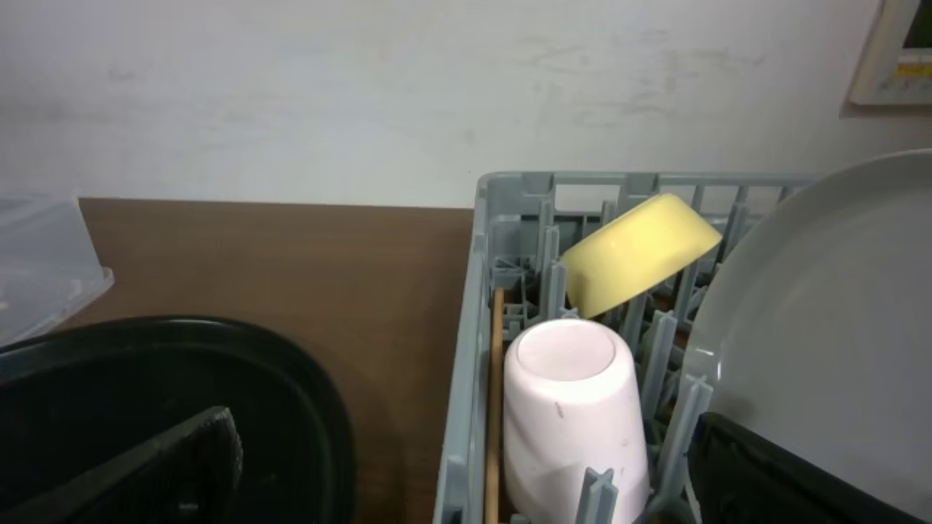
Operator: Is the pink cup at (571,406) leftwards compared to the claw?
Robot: no
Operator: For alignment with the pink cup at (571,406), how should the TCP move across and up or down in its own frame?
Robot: right: 4.6 cm and down: 6.8 cm
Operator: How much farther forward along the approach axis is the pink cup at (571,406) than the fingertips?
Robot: 8.4 cm
